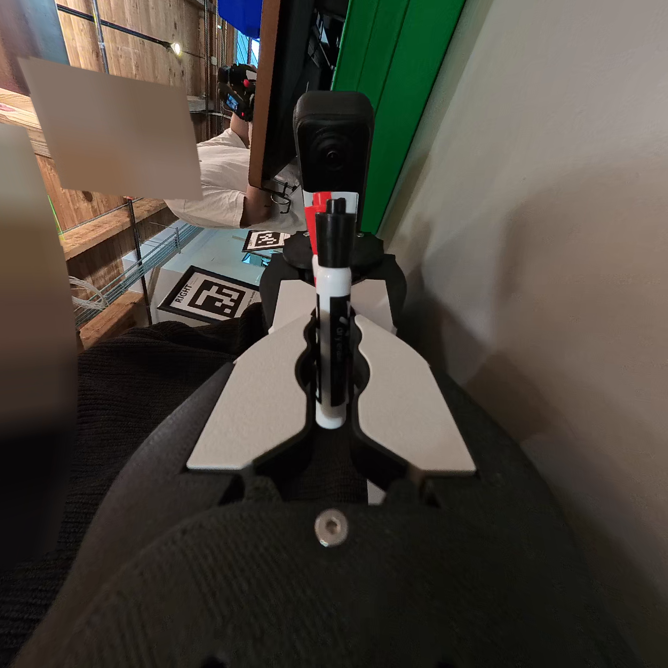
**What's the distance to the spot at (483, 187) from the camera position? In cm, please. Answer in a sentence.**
The distance between the lens and the spot at (483, 187) is 15.8 cm.

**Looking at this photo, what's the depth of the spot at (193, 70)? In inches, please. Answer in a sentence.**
Looking through the camera, the spot at (193, 70) is about 178.4 in away.

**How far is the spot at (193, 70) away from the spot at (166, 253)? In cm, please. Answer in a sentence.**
The distance from the spot at (193, 70) to the spot at (166, 253) is 309.5 cm.

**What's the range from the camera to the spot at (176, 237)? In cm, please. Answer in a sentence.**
The range from the camera to the spot at (176, 237) is 431.2 cm.

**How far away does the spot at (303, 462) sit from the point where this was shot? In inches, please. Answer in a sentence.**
The depth of the spot at (303, 462) is 3.0 in.

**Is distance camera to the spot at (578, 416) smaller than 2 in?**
no

